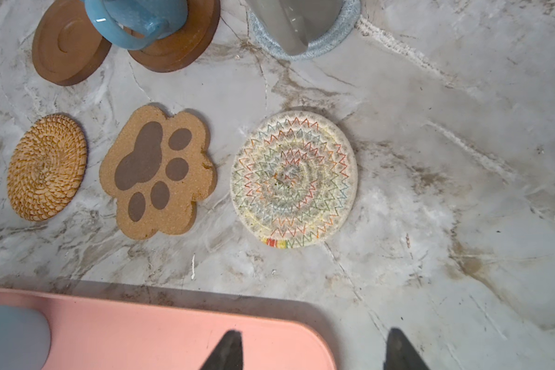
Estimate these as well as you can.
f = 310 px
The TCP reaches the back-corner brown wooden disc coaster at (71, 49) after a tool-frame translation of 27.4cm to the left, 4.2cm up and 30.3cm forward.
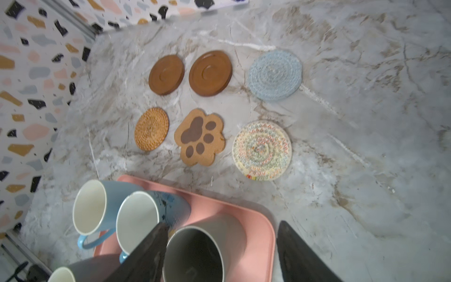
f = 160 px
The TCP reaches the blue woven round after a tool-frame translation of 10.5cm to the right, 6.5cm up and 27.9cm forward.
